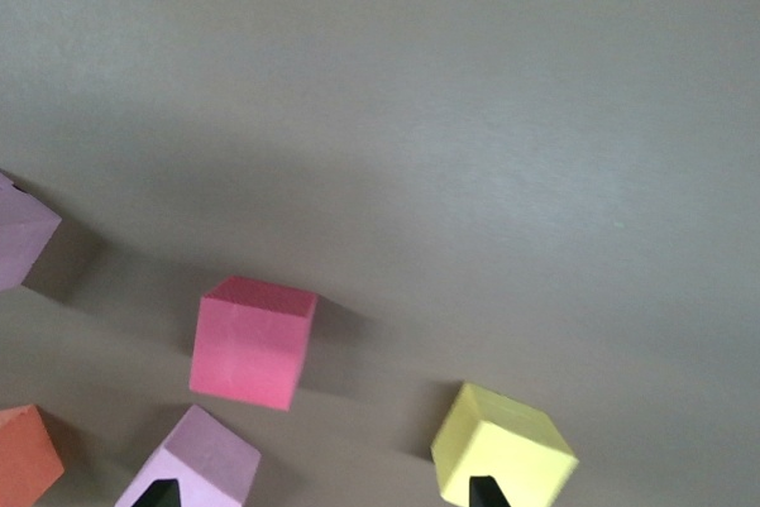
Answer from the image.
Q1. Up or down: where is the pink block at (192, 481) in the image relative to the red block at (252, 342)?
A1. down

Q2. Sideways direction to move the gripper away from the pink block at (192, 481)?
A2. right

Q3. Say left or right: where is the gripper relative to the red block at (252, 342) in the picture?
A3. right

